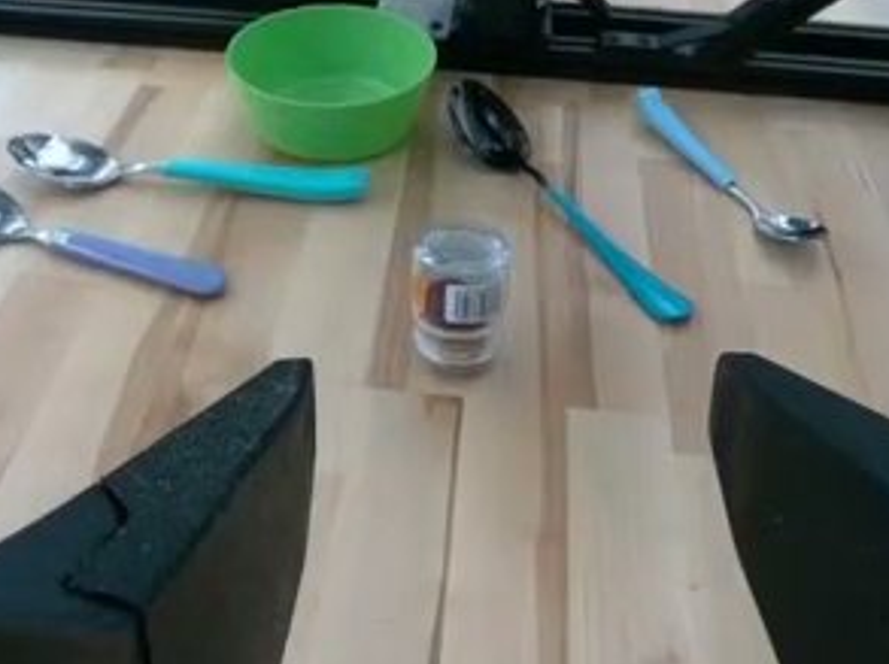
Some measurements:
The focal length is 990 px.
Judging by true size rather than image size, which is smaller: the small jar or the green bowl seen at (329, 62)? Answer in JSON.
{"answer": "small jar"}
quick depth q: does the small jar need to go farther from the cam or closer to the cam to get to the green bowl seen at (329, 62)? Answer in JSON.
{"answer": "farther"}
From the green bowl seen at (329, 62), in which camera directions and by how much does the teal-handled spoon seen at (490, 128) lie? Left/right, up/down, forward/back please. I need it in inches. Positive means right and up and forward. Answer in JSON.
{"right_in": 3.8, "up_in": -1.8, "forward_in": -1.8}
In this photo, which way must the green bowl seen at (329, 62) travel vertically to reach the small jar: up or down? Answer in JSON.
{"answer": "down"}
